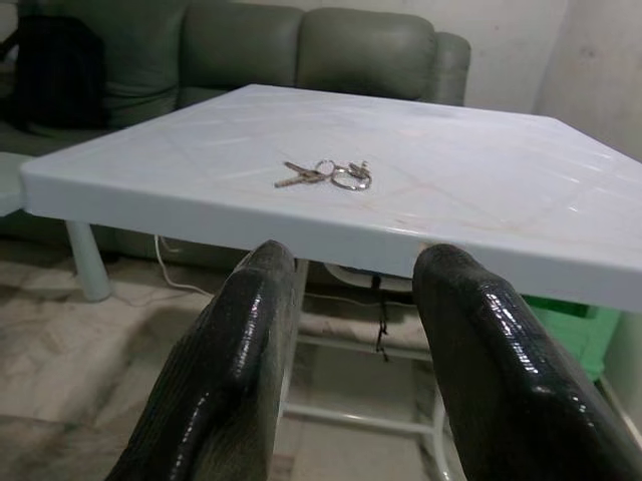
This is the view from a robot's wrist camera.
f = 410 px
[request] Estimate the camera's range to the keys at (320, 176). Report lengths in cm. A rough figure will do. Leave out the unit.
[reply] 38
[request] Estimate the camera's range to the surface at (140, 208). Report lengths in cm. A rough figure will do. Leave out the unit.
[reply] 33
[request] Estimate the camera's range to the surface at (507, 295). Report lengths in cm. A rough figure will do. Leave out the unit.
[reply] 7
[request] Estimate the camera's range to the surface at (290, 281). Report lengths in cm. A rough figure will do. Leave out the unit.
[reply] 9
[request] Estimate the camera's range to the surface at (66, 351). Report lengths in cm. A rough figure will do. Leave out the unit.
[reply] 105
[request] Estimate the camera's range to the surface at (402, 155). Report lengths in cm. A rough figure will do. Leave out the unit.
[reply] 48
